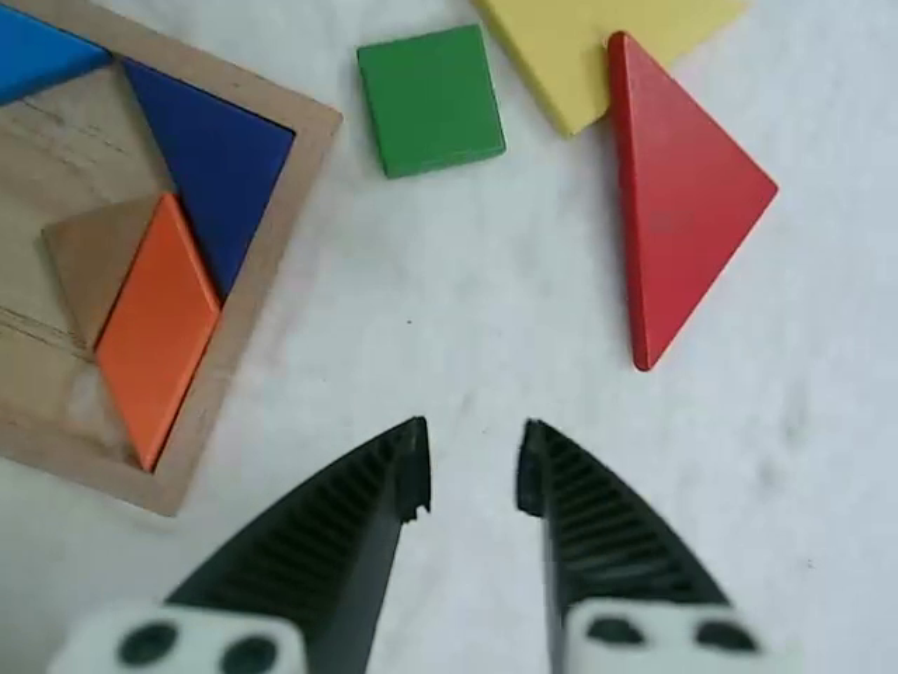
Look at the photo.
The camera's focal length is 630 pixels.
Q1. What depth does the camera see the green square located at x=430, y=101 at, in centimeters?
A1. 17.7

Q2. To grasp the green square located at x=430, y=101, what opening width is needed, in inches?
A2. 1.4

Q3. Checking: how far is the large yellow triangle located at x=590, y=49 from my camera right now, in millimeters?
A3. 182

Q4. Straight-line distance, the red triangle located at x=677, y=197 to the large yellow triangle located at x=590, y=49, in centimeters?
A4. 4.9

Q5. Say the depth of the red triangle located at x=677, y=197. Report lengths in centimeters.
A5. 18.4

